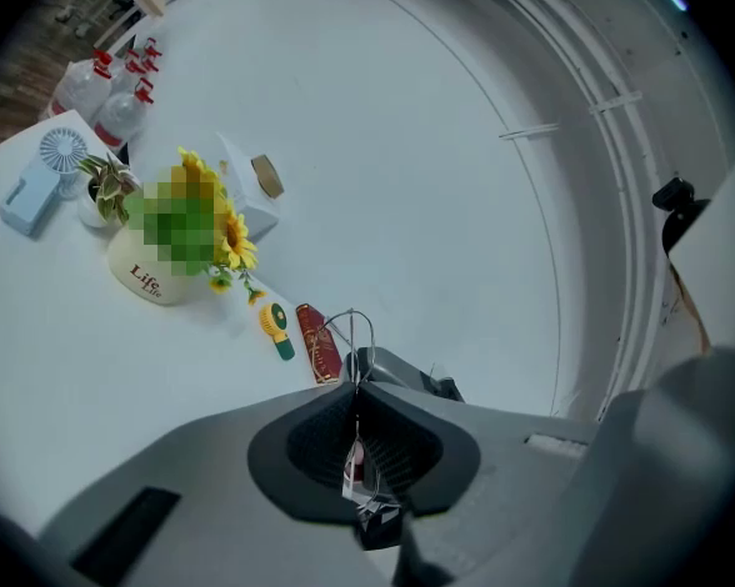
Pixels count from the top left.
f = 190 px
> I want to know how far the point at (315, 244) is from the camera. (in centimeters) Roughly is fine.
79 centimeters
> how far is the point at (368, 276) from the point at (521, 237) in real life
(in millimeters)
929 millimeters
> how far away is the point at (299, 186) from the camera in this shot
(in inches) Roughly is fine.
29 inches
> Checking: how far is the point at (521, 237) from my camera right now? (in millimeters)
904 millimeters
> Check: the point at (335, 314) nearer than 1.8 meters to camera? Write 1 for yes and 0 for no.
1
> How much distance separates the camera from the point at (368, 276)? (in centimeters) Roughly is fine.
84 centimeters
